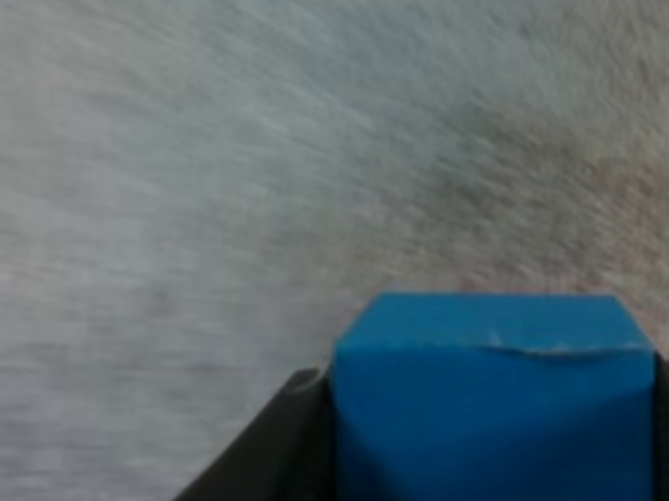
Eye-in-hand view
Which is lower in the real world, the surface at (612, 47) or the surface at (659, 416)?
The surface at (612, 47)
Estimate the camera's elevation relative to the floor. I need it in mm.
Approx. 209 mm
